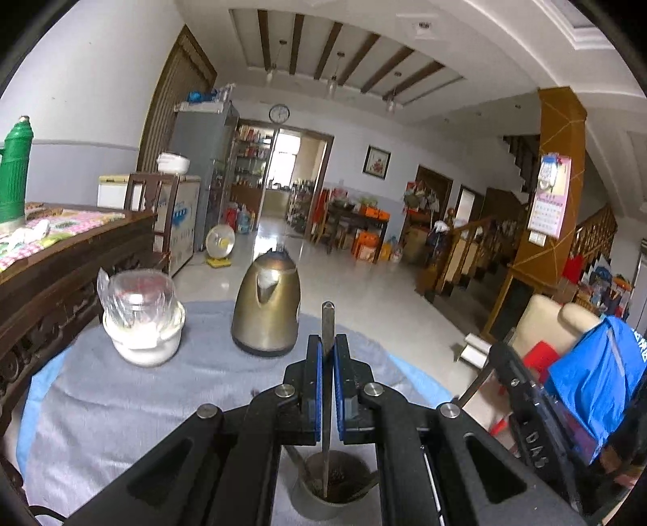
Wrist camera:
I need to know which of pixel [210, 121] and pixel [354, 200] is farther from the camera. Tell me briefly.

Probably pixel [354, 200].

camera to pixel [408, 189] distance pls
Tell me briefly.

Looks like 15.0 ft.

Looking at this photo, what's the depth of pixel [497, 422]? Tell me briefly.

The depth is 3.5 ft.

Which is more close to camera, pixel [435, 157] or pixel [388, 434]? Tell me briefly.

The nearer one is pixel [388, 434].

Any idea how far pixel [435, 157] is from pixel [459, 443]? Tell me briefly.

They're about 18.1 ft apart.

